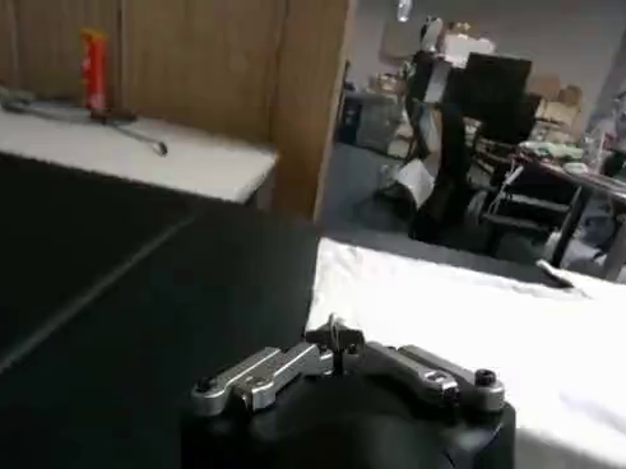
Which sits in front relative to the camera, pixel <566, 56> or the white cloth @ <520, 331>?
The white cloth @ <520, 331> is in front.
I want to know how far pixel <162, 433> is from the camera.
About 0.27 m.
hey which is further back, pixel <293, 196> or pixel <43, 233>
The farther one is pixel <293, 196>.
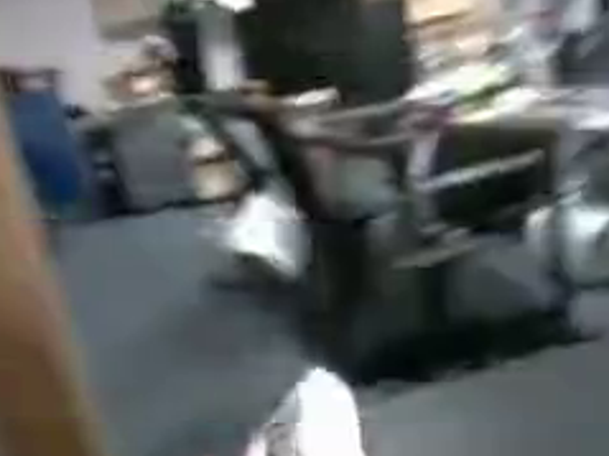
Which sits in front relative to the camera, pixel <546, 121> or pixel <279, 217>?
Pixel <546, 121> is in front.
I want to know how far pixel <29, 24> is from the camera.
About 6.59 m.
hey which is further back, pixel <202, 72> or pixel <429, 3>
The farther one is pixel <429, 3>.
